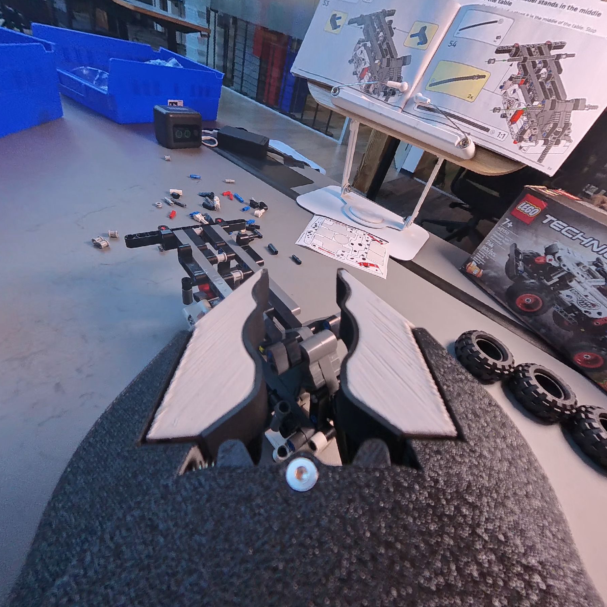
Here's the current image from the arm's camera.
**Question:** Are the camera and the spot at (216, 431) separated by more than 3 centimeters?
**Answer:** yes

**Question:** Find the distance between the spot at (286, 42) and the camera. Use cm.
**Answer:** Maybe 394.6 centimeters.

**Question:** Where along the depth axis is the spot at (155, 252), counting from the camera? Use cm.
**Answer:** Close to 29.6 centimeters.

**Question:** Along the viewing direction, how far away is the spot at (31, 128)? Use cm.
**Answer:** Estimated at 42.7 centimeters.

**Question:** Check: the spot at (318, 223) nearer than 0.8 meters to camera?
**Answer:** yes

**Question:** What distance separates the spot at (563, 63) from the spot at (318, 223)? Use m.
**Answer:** ~0.318 meters

